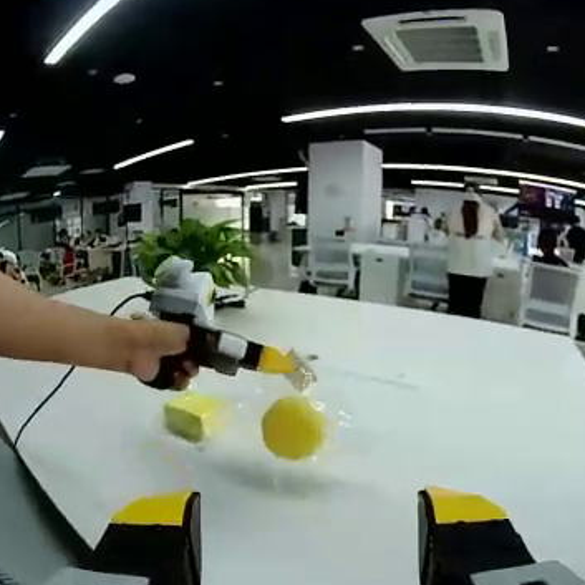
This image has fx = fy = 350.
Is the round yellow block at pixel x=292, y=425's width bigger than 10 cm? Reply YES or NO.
NO.

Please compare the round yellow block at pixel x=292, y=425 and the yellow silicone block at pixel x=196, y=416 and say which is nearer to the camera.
The round yellow block.

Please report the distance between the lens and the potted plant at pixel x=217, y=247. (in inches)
37.7 in.

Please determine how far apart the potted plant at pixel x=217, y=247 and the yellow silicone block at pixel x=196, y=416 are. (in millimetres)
615 mm.

